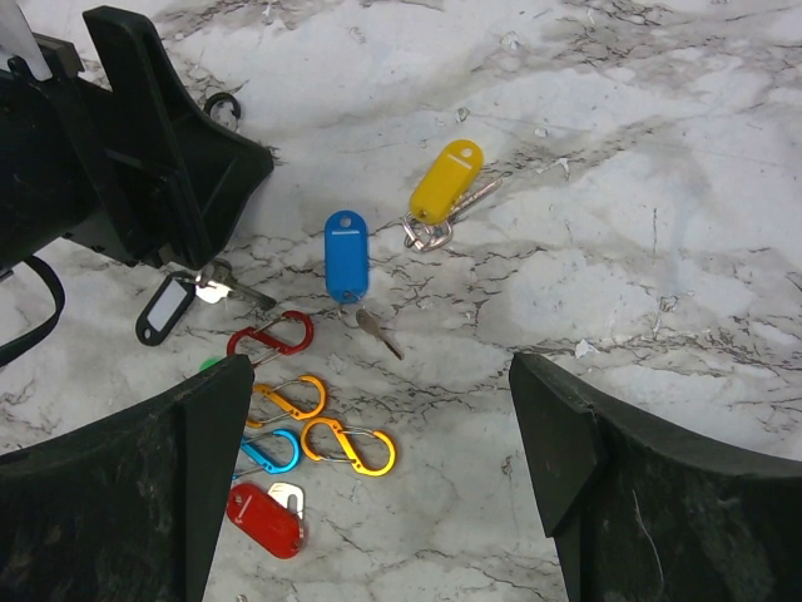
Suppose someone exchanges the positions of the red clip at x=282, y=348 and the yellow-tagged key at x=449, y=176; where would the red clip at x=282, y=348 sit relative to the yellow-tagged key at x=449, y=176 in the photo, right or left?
Right
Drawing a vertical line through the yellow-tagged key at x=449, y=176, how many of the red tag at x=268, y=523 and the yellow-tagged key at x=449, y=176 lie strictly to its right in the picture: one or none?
None
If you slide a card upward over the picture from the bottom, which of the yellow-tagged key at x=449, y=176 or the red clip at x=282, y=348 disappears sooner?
The red clip
